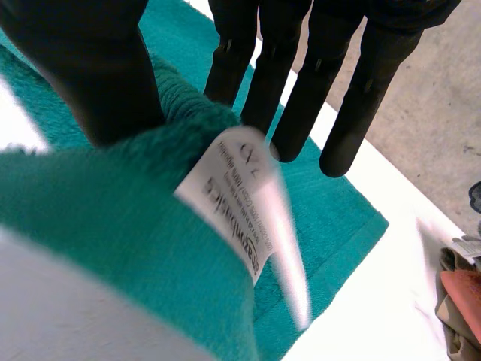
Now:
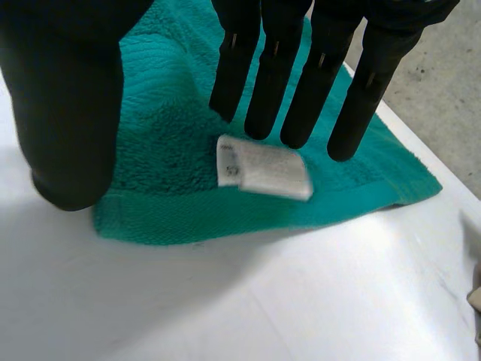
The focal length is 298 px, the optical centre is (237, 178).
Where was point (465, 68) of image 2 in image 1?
[406, 82]
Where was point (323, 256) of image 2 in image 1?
[327, 319]
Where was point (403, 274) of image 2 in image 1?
[387, 309]
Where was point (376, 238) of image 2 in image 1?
[361, 280]
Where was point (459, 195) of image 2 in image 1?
[413, 201]
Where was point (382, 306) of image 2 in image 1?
[377, 350]
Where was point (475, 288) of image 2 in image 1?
[440, 299]
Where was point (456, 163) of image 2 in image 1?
[406, 167]
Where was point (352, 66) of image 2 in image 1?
hidden
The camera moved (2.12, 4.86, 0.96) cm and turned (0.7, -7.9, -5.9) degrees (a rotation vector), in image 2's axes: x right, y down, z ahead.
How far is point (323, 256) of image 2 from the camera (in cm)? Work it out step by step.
In image 1: (327, 319)
Lens distortion: small
With the camera's turn undone = (327, 319) rotated by (-0.7, 7.9, 5.9) degrees = (358, 342)
Parallax in y = 342 - 256 = 86 px
Pixels from centre = 342 - 178 = 164 px
Depth = (focal length * move down - pixels from centre * move ahead) / parallax = (298 * 4.86 - 164 * 0.96) / 86 = (1448.28 - 157.44) / 86 = 1290.84 / 86 = 15.0 cm
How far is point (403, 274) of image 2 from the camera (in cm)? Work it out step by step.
In image 1: (387, 309)
Lens distortion: small
With the camera's turn undone = (387, 309) rotated by (-0.7, 7.9, 5.9) degrees = (427, 343)
Parallax in y = 343 - 274 = 69 px
Pixels from centre = 343 - 178 = 165 px
Depth = (focal length * move down - pixels from centre * move ahead) / parallax = (298 * 4.86 - 165 * 0.96) / 69 = (1448.28 - 158.4) / 69 = 1289.88 / 69 = 18.7 cm
